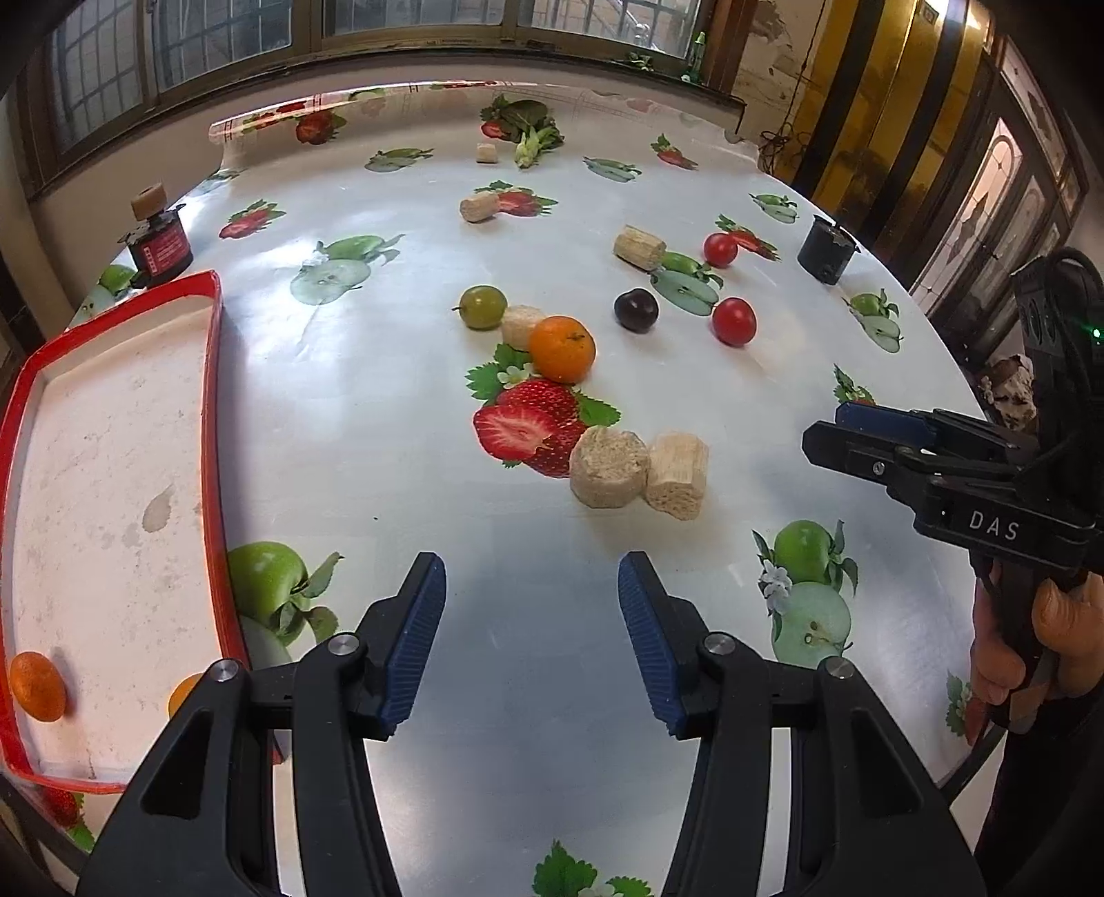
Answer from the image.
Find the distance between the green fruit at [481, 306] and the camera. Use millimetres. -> 229
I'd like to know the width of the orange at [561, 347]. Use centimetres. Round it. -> 3
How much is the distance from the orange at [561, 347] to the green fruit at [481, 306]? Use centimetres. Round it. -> 6
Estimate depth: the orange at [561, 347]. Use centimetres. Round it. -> 21
